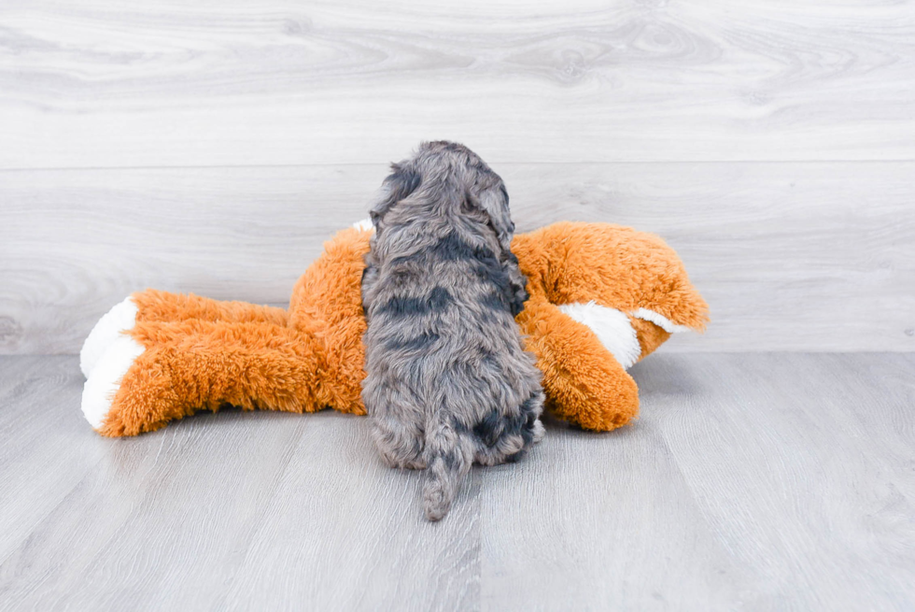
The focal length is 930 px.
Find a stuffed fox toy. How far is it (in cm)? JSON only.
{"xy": [328, 325], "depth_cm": 108.0}
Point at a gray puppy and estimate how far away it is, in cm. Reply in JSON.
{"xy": [446, 323], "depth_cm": 94.5}
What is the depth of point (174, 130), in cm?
123.6
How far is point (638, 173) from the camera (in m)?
1.23
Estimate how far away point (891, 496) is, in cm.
91.3
